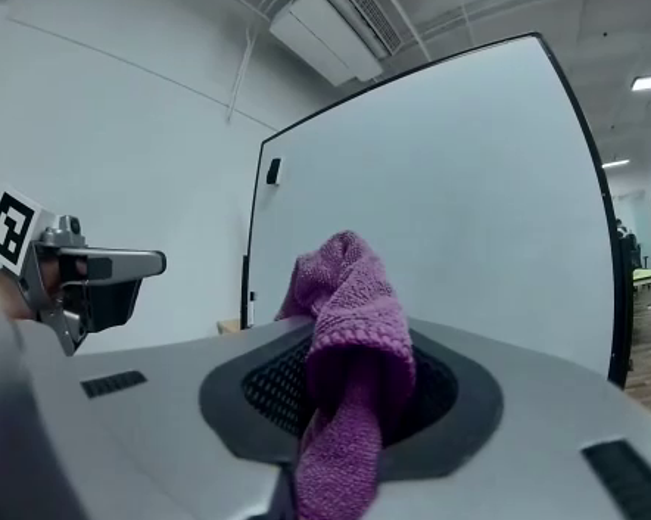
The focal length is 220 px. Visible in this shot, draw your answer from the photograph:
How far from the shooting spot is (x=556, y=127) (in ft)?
0.859

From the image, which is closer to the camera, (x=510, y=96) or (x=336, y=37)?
(x=510, y=96)

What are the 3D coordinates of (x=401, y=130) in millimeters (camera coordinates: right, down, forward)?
(206, -356, 520)

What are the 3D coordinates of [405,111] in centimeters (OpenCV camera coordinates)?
(22.2, -41.7, 50.7)

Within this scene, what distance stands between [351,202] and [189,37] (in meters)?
1.699

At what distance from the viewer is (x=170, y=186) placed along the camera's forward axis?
3.589 feet

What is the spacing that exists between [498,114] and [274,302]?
937 millimetres

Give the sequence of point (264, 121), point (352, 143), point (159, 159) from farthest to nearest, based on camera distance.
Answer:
point (264, 121) → point (159, 159) → point (352, 143)

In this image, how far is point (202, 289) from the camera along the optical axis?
126.6 centimetres

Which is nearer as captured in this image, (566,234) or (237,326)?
(566,234)

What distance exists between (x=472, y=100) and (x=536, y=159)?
8.81 inches

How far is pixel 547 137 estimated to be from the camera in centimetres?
28.1

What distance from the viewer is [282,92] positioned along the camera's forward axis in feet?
5.118

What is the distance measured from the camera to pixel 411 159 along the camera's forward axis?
505mm

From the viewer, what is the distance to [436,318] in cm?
47.2

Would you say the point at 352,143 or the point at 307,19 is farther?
the point at 307,19

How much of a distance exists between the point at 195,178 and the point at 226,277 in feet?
2.019

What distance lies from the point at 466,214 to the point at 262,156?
0.944 m

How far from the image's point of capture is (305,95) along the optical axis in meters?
1.748

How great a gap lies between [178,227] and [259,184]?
22.30 inches

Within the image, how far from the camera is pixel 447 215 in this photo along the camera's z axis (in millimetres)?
452

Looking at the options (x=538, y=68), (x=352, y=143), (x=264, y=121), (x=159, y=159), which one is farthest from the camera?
(x=264, y=121)

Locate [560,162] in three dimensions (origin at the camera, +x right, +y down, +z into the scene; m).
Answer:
(0.475, -0.172, 0.271)
